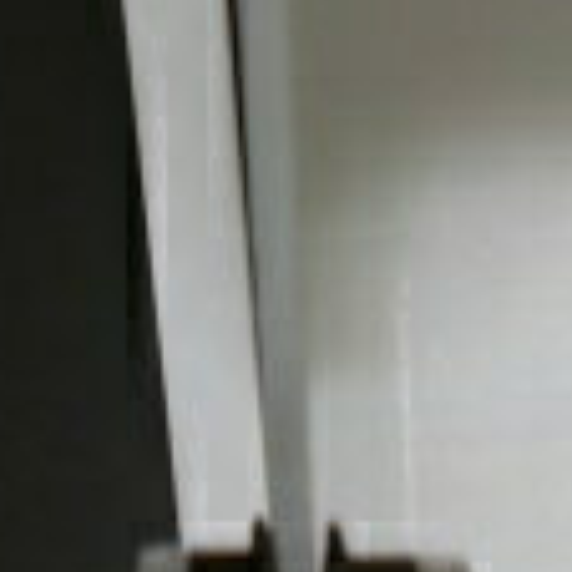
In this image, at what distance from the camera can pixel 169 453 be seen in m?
0.21

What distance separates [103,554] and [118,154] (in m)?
0.06

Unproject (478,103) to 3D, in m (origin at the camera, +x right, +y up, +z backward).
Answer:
(0.035, 0.019, -0.144)

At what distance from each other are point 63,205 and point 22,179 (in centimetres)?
1.0

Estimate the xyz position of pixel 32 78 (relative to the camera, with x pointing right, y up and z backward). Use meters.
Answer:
(-0.061, 0.028, -0.189)

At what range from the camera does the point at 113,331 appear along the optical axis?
202mm

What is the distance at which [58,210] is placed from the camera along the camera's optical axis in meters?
0.20

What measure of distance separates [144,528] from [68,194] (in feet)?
0.18

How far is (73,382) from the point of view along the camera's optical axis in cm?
20.4

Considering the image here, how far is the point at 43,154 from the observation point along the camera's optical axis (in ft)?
0.63

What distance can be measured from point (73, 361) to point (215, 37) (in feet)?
0.22

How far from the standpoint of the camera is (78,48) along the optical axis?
0.617 ft

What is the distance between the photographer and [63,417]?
0.21 metres

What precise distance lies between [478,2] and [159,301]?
0.08 m

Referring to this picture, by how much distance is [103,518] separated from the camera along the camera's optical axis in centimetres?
21.1

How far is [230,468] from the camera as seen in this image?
0.18m

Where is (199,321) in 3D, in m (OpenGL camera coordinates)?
(-0.019, -0.004, -0.177)
